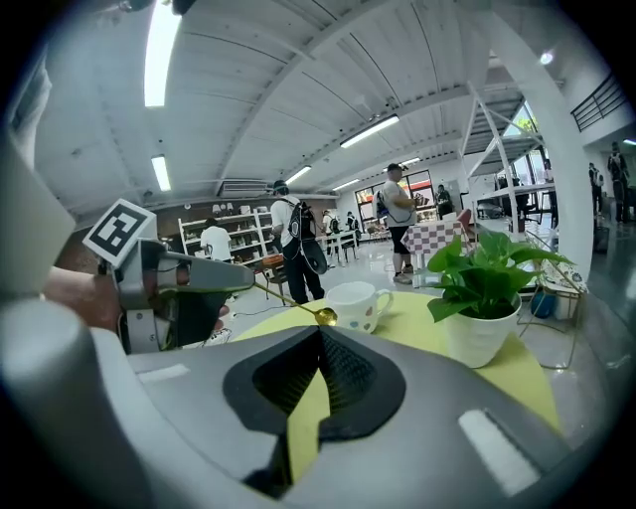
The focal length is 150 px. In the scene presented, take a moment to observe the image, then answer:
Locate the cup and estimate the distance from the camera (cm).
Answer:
[357,304], 23.8 cm

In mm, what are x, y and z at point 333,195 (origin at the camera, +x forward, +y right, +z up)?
(5031, 468, 1985)

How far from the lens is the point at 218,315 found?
15.1 cm

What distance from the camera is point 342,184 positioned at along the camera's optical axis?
4.90 metres

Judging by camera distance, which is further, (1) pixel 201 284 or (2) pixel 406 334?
(2) pixel 406 334

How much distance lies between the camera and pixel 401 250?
1927mm

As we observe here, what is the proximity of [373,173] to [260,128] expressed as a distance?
11.671 ft

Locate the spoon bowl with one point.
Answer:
(325, 316)

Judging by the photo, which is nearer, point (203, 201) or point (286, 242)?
point (286, 242)

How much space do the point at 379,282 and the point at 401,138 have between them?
3.42m

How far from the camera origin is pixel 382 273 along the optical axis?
2.45 meters

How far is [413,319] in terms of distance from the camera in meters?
0.26

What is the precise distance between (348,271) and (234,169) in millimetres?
3442

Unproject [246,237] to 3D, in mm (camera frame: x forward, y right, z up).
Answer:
(3915, -2028, 420)

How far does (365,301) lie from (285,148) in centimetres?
342.8

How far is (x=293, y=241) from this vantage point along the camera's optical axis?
157.8cm

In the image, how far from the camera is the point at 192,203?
317.7 cm

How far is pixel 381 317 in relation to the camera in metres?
0.30
